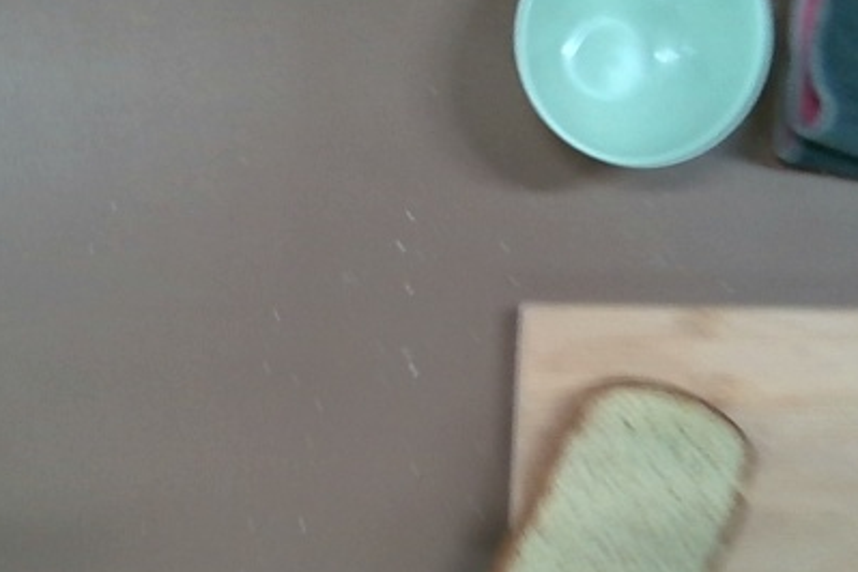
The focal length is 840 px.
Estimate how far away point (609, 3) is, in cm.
42.9
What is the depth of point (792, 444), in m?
0.461
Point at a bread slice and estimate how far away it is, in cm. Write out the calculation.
Pixel: (620, 534)
Opposite edges: (546, 480), (719, 551)
Apparent size = √((719 − 546)² + (551 − 480)²) = 187 px
Physical size ≈ 10.2 cm
Depth = focal length × physical size / apparent size = 840 × 10.2 / 187 = 45.8 cm
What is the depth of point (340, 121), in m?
0.453
